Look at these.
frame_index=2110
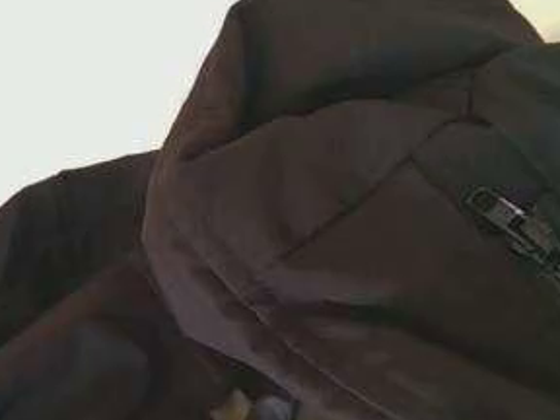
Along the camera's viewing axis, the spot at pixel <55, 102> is 16.9 inches out.
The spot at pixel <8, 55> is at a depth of 18.9 inches.
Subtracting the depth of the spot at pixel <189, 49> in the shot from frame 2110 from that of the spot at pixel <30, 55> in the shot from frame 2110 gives 3.1 inches.
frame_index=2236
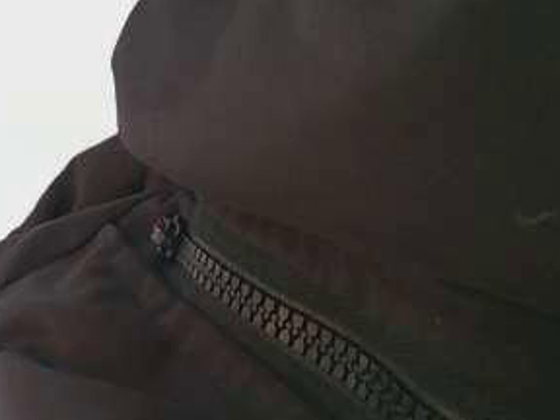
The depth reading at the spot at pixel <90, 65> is 28.0 inches.
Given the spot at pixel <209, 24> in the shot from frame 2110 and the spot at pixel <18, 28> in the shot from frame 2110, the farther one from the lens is the spot at pixel <18, 28> in the shot from frame 2110.
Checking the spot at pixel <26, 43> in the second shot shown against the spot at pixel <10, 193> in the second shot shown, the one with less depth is the spot at pixel <10, 193> in the second shot shown.
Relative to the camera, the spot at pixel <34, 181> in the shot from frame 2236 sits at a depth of 26.7 inches.
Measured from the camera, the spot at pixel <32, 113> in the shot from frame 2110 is 17.2 inches away.
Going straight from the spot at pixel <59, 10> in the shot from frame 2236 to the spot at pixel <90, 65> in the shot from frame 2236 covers 8.4 inches.
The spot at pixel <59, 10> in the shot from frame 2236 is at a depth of 34.8 inches.
